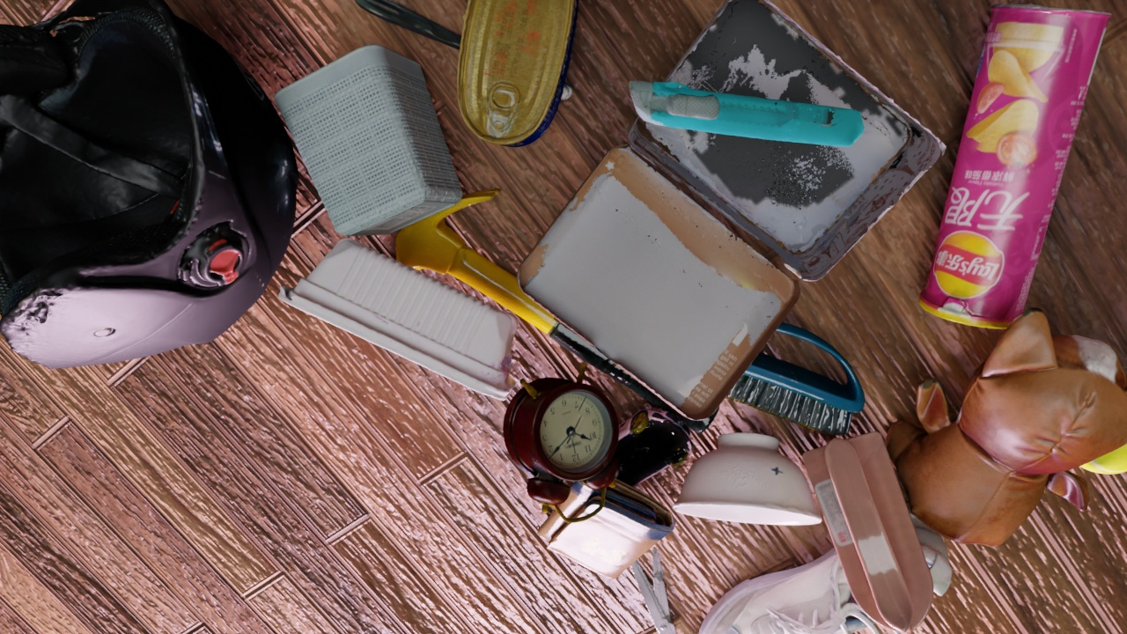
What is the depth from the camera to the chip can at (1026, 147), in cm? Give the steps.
Edges: (1052, 8), (960, 323)
True span across the line of sight ≈ 22.7 cm
Span in the image = √((1052 - 960)² + (323 - 8)²) = 328 px
Focal length ≈ 810 px
Depth = focal length · true span / span in the image = 810 · 22.7 / 328 = 56.1 cm
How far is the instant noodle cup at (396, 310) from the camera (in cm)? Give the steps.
Edges: (283, 287), (509, 391)
True span across the line of sight ≈ 18.6 cm
Span in the image = √((509 - 283)² + (391 - 287)²) = 249 px
Depth = focal length · true span / span in the image = 810 · 18.6 / 249 = 60.5 cm
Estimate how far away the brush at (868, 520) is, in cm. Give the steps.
Edges: (838, 439), (908, 630)
True span across the line of sight ≈ 15.5 cm
Span in the image = √((908 - 838)² + (630 - 439)²) = 203 px
Depth = focal length · true span / span in the image = 810 · 15.5 / 203 = 61.8 cm
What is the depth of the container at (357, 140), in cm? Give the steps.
Edges: (335, 61), (412, 224)
True span across the line of sight ≈ 13.3 cm
Span in the image = √((412 - 335)² + (224 - 61)²) = 180 px
Depth = focal length · true span / span in the image = 810 · 13.3 / 180 = 59.9 cm
